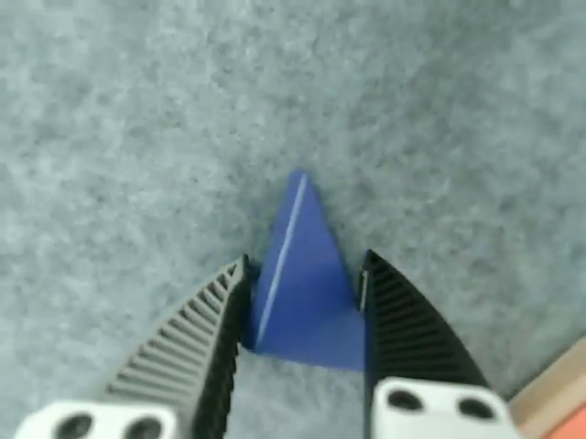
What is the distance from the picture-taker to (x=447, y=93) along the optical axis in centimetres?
11.7

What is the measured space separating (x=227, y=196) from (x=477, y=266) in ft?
0.264

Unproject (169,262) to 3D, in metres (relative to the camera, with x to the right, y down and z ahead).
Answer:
(-0.036, 0.013, 0.121)

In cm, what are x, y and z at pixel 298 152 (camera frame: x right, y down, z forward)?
(0.2, -1.9, 11.7)

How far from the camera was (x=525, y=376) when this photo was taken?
0.464 feet

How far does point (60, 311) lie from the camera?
12.3 cm

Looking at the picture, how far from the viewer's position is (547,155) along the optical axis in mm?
124

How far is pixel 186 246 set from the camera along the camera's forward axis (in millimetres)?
121

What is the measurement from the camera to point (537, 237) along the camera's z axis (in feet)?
0.425

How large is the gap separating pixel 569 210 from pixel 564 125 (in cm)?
2.6

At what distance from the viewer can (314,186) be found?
120mm

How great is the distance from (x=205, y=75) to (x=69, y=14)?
0.121ft

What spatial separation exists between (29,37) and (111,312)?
0.078 meters

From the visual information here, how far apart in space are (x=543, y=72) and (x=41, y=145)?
14.1cm

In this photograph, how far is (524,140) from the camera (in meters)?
0.122

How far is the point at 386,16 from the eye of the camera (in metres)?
0.111

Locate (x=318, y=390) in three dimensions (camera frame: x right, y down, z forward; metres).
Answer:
(0.009, 0.056, 0.137)

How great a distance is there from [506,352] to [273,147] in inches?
4.06
